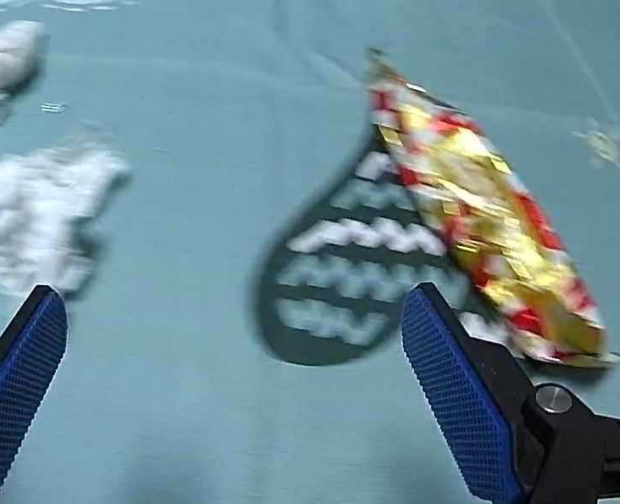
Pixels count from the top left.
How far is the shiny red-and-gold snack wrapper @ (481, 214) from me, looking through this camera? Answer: I'd say 9.8 inches.
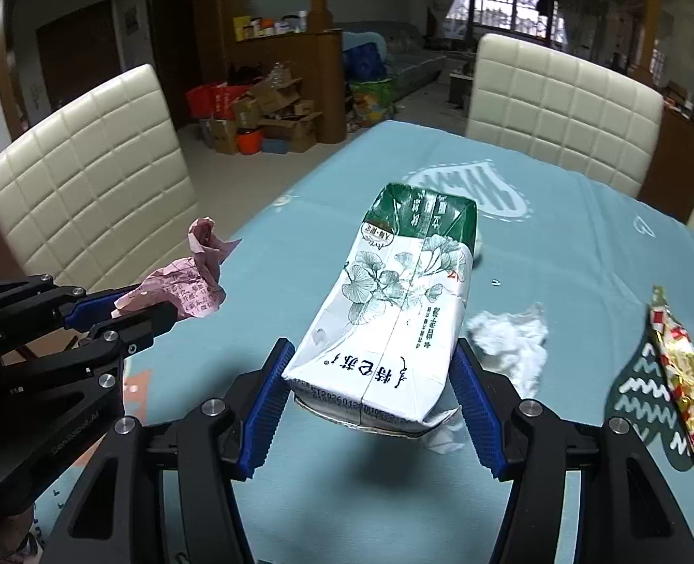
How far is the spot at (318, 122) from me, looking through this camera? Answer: I'd say 83.1 inches.
